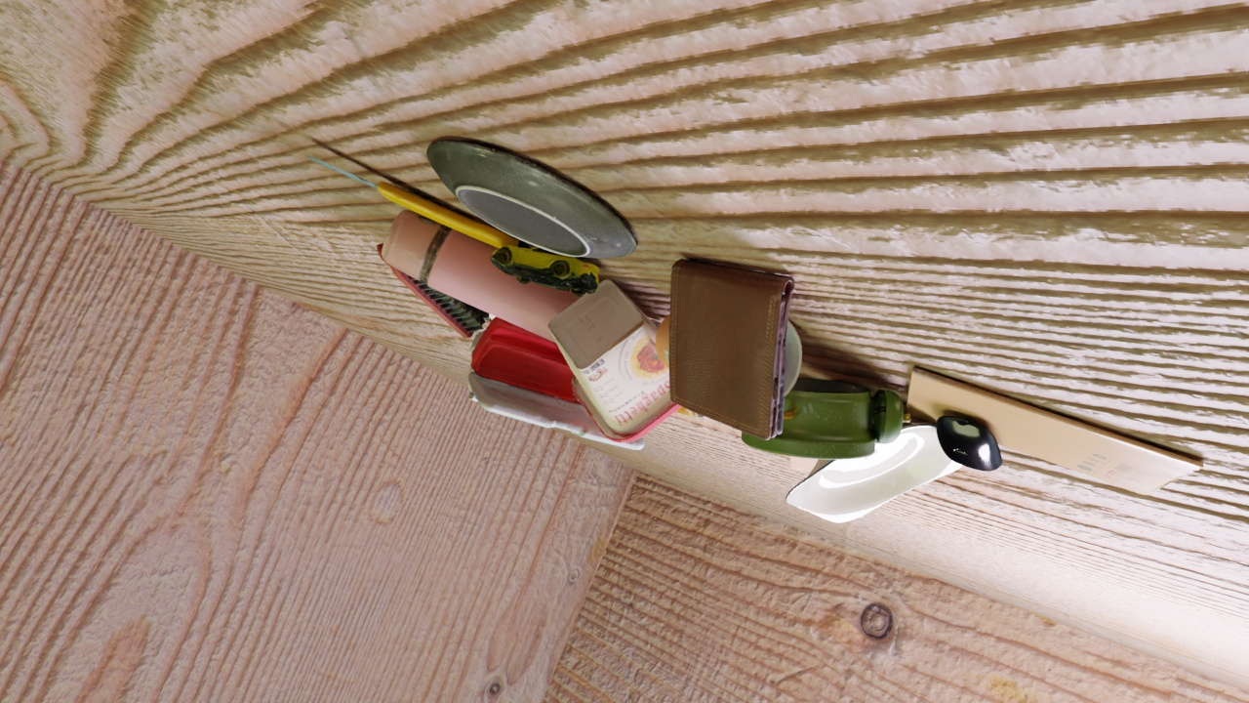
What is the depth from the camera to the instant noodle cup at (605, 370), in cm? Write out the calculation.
Opposite edges: (586, 294), (646, 433)
Physical size parallel to the image plane: about 14.6 cm
Size in the image = sqrt((646 - 586)^2 + (433 - 294)^2) = 151 px
Focal length: about 900 px
Distance = focal length * physical size / size in the image = 900 * 14.6 / 151 = 87.0 cm
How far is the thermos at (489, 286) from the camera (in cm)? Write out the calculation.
Opposite edges: (387, 235), (562, 311)
Physical size parallel to the image plane: about 19.4 cm
Size in the image = sqrt((562 - 387)^2 + (311 - 235)^2) = 191 px
Distance = focal length * physical size / size in the image = 900 * 19.4 / 191 = 91.4 cm
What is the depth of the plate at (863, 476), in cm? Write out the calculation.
Opposite edges: (786, 502), (936, 428)
Physical size parallel to the image plane: about 16.6 cm
Size in the image = sqrt((936 - 786)^2 + (502 - 428)^2) = 167 px
Distance = focal length * physical size / size in the image = 900 * 16.6 / 167 = 89.5 cm
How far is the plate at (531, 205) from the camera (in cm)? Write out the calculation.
Opposite edges: (426, 148), (633, 252)
Physical size parallel to the image plane: about 18.0 cm
Size in the image = sqrt((633 - 426)^2 + (252 - 148)^2) = 232 px
Distance = focal length * physical size / size in the image = 900 * 18.0 / 232 = 69.8 cm
